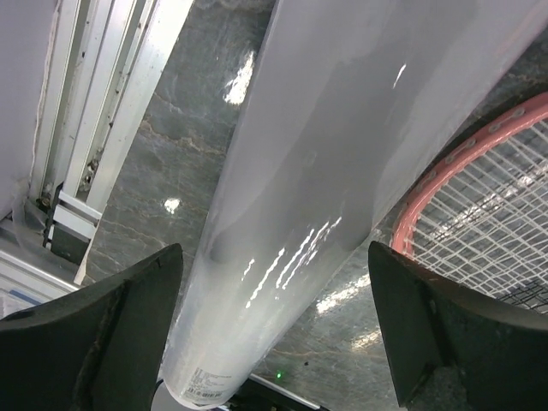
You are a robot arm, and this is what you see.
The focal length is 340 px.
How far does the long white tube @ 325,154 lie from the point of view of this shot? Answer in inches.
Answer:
The depth of the long white tube @ 325,154 is 4.2 in.
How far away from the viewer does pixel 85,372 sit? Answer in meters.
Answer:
The range from the camera to pixel 85,372 is 0.071 m.
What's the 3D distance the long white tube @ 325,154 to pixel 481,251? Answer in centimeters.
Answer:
The segment joining the long white tube @ 325,154 and pixel 481,251 has a length of 11.7 cm.
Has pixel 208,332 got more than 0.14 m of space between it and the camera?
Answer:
Yes.
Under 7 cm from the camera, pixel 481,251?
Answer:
No.
